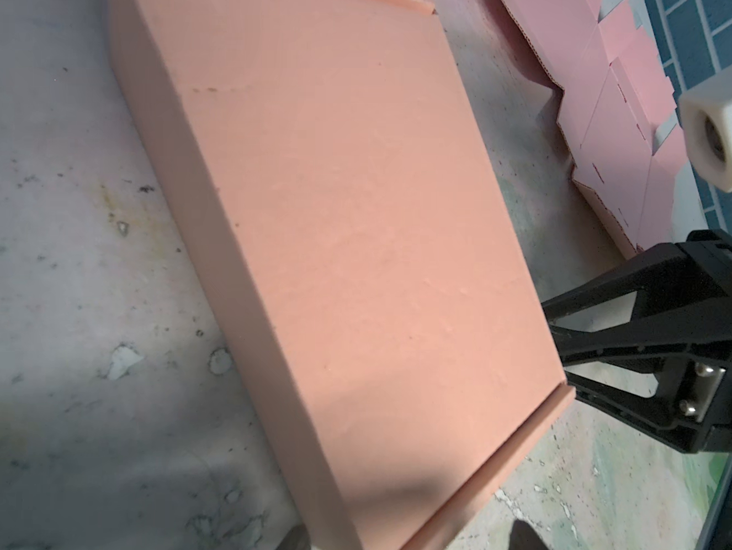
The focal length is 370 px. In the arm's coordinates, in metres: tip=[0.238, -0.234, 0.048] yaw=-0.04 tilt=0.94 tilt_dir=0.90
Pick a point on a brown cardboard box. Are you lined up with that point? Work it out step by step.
Brown cardboard box: at (286, 73)
Going straight down, the gripper lands at: (403, 540)
Offset right in the picture ≈ -0.038 m
Offset up in the picture ≈ 0.110 m
Picture right, in the arm's axes = (cos(yaw), sin(yaw)) = (cos(-0.04), sin(-0.04)) = (0.999, -0.040)
Picture up, in the arm's axes = (-sin(yaw), cos(yaw)) = (0.040, 0.999)
Move = offset right × picture right + offset up × picture up = -0.038 × (0.999, -0.040) + 0.110 × (0.040, 0.999) = (-0.034, 0.111) m
New position = tip + move = (0.238, -0.234) + (-0.034, 0.111) = (0.204, -0.123) m
Length of the move = √((-0.034)² + 0.111²) = 0.116 m
Lined up (within 0.02 m)? 0.116 ≥ 0.02, so no
